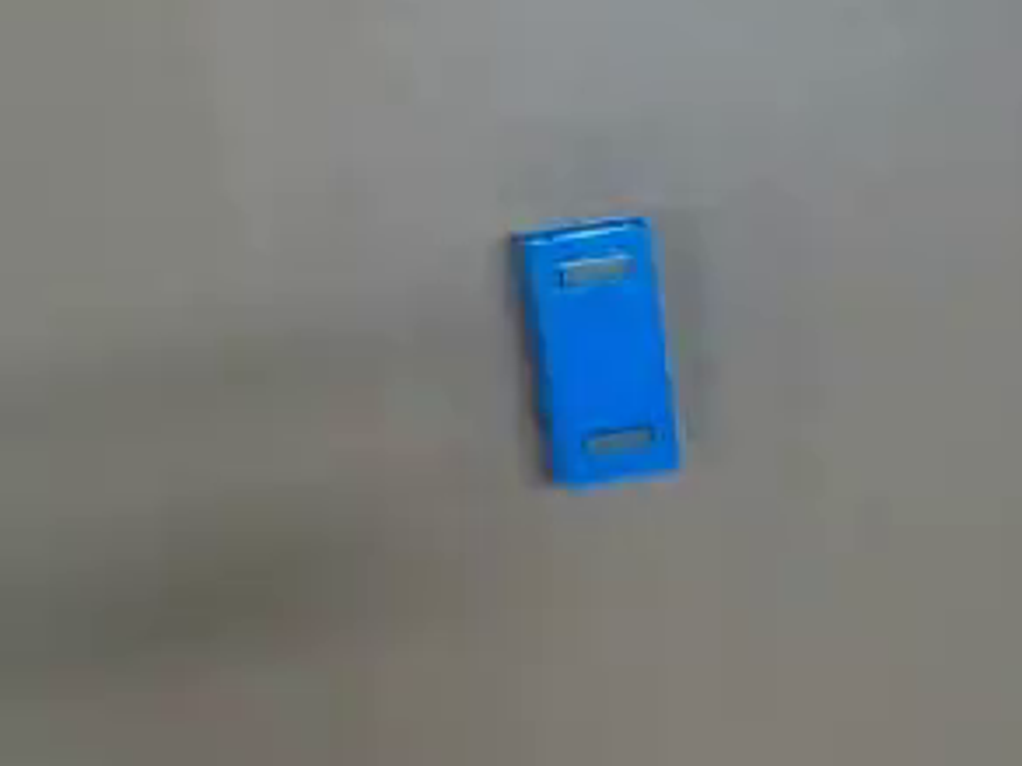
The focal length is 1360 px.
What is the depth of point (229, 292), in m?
0.58
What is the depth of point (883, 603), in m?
0.61
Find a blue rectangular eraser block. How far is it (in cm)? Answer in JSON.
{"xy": [586, 274], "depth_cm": 55.7}
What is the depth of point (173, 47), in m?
0.57
